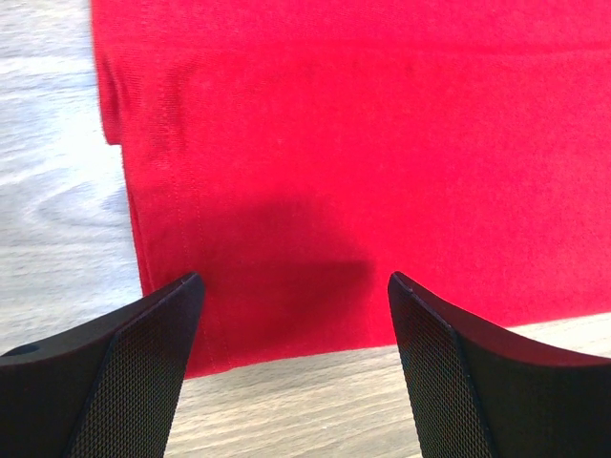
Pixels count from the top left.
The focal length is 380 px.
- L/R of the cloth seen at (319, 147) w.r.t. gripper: Right
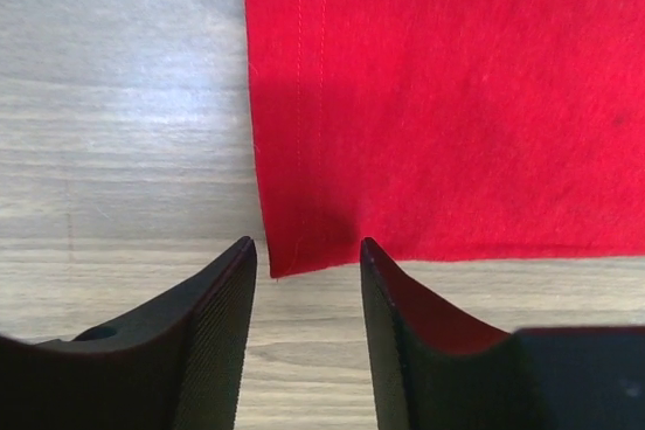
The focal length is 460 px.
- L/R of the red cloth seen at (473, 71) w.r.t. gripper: Right
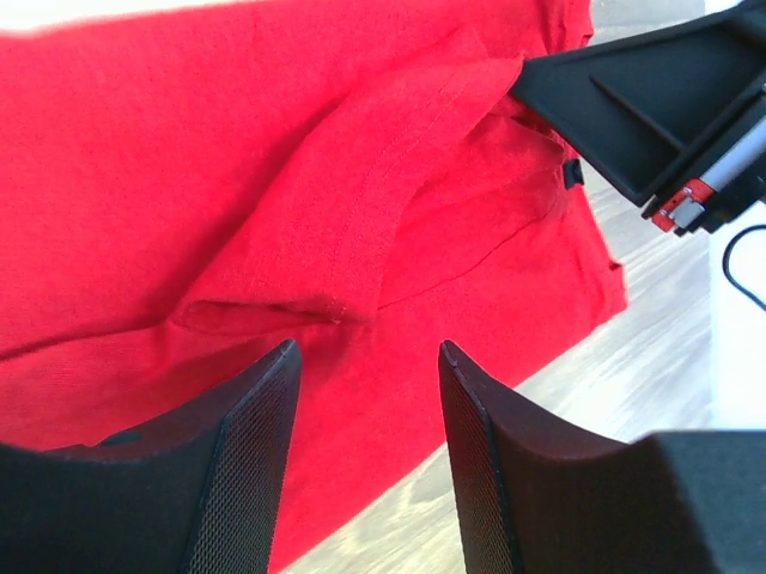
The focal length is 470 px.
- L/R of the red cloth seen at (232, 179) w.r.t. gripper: Left
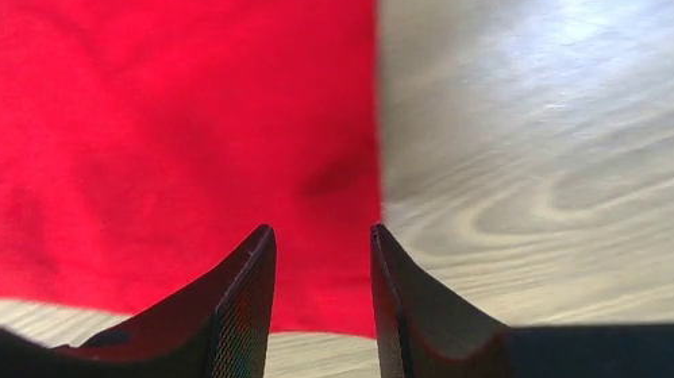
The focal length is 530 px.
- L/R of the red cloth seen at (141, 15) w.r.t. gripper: Left
